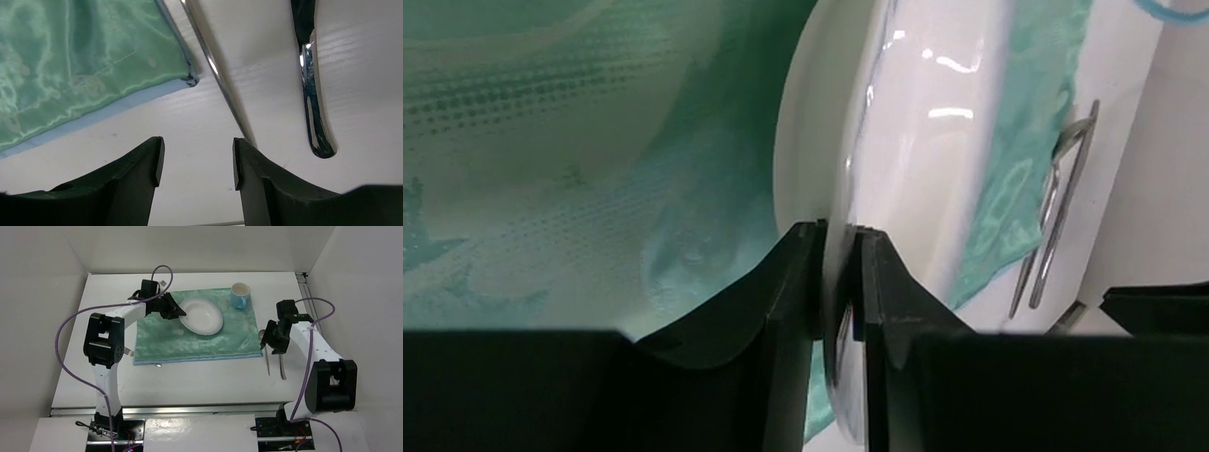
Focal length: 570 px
How far should the hand move laterally to line up with the plate @ (x=940, y=99)?

Right 0.042 meters.

In the approach direction, what's the distance between the fingertips and the plate @ (x=940, y=99)?

Roughly 0.110 meters.

